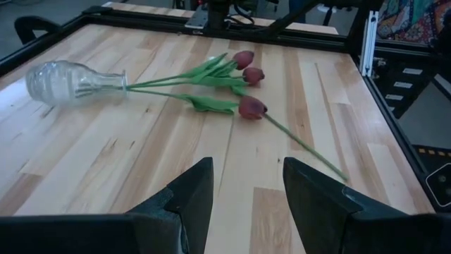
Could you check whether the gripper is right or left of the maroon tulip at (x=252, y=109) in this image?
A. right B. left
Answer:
B.
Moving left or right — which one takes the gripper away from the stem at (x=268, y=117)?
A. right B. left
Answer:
B.
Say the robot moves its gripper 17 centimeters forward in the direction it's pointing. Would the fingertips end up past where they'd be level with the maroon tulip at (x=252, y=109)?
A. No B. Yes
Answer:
A.
